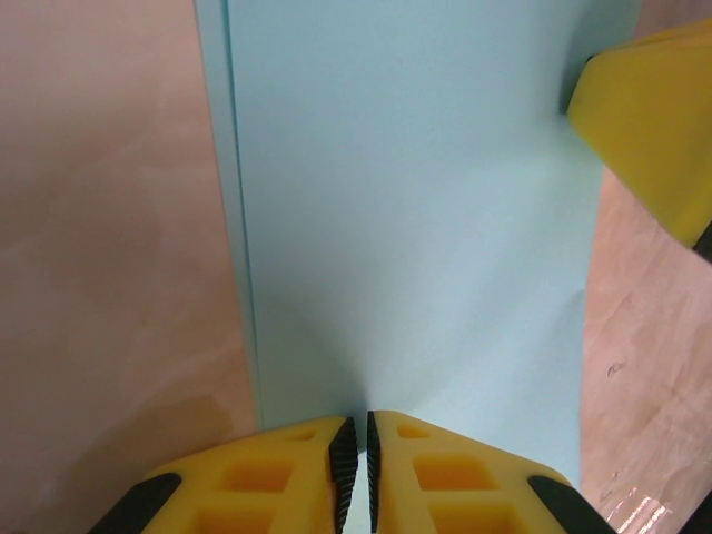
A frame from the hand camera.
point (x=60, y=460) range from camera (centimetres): 5.6
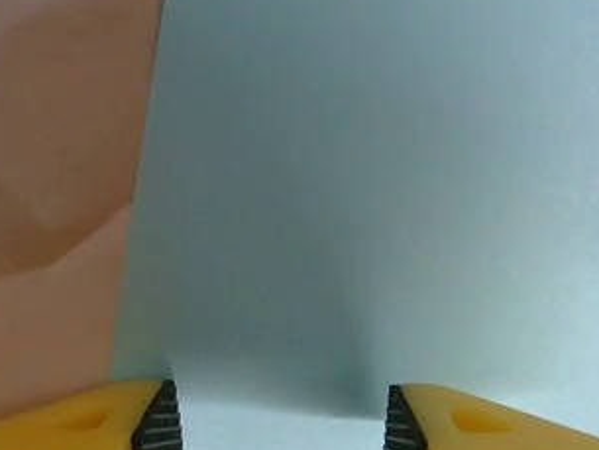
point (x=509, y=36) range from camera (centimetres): 9.6
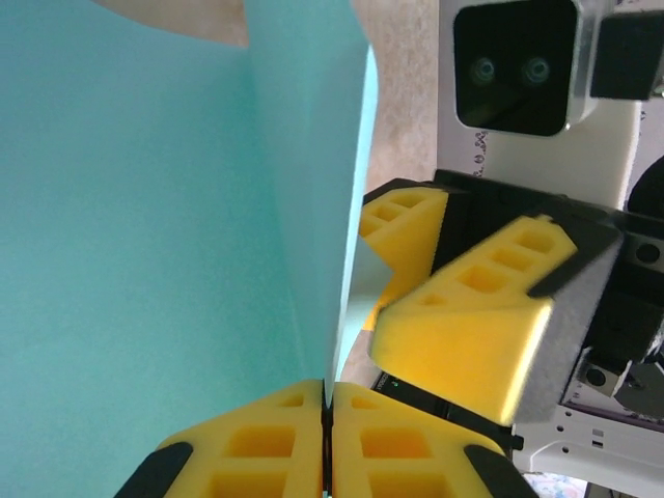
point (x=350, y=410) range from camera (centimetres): 7.5
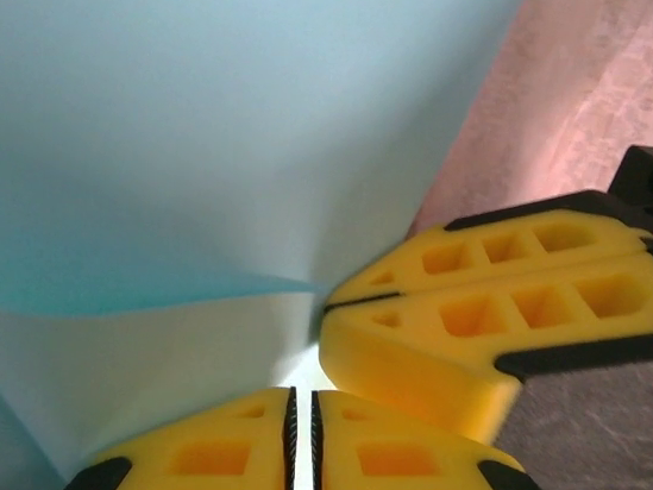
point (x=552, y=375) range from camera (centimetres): 7.0
